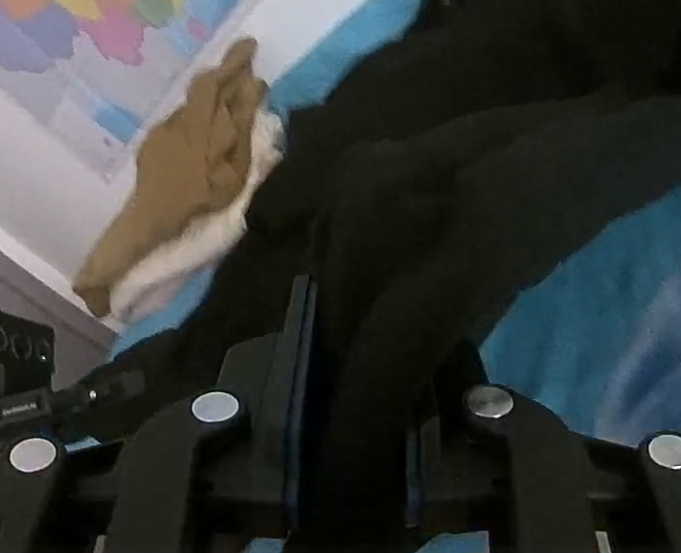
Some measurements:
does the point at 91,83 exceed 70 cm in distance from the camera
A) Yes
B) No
A
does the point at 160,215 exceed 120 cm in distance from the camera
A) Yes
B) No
B
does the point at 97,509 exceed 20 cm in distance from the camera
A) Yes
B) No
B
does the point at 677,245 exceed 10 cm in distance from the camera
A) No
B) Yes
B
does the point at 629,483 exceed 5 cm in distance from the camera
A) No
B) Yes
B
